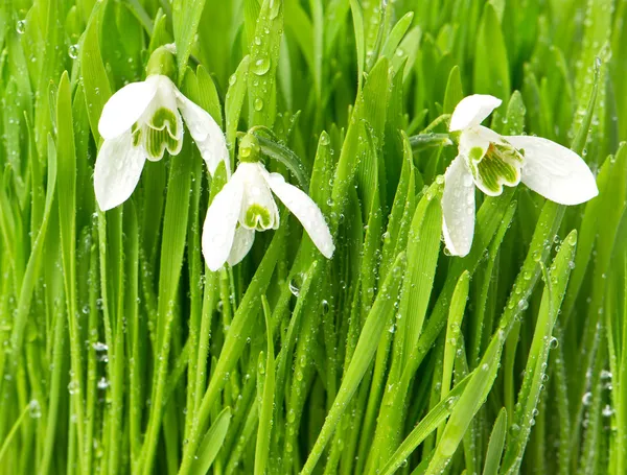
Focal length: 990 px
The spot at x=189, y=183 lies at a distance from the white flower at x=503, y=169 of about 0.069 m.
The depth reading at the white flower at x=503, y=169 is 0.206 m.
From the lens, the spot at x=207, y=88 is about 0.214 m away.
